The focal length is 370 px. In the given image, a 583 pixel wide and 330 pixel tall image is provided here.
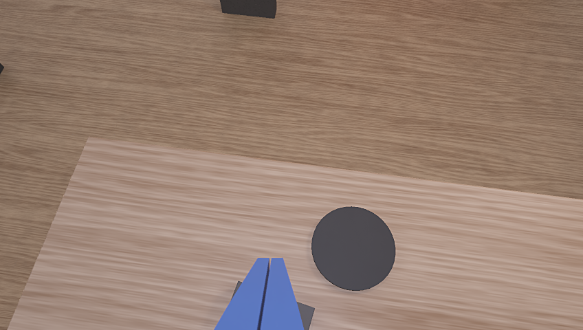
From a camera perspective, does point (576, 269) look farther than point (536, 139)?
No

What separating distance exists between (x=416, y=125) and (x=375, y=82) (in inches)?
9.89

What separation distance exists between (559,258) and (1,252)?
153.3 centimetres

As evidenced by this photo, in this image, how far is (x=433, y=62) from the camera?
5.244 ft

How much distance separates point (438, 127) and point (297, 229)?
123.2cm

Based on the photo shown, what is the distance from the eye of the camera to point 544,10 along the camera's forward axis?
173.1 centimetres

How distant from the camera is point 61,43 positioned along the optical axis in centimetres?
163.0

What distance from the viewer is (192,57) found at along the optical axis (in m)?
1.60

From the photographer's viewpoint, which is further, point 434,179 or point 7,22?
point 7,22

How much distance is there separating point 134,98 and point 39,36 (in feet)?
1.90

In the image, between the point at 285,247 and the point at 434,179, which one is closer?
the point at 285,247

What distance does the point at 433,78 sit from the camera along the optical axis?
1561 mm

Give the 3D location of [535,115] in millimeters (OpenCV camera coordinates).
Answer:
(981, -200, 1488)

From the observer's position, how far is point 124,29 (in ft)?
5.46

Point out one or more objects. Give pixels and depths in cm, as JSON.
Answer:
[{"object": "coaster", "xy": [353, 248], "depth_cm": 38.1}]

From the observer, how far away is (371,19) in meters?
1.70

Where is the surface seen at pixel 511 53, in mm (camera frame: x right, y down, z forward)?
(960, -485, 1620)

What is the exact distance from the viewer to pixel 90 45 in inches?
64.07
